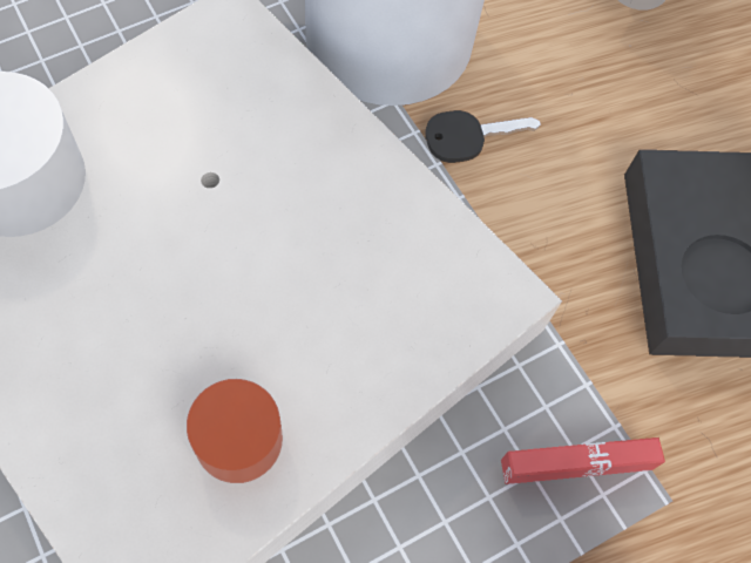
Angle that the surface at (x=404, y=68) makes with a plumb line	0°
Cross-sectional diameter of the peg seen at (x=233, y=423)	3.2 centimeters
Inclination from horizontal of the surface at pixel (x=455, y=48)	90°
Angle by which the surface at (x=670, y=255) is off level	0°
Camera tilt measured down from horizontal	65°
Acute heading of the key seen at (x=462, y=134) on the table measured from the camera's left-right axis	11°
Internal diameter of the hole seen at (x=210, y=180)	0.8 centimeters
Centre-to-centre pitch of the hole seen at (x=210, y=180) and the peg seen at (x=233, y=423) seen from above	11.0 centimeters
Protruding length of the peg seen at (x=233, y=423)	2.1 centimeters
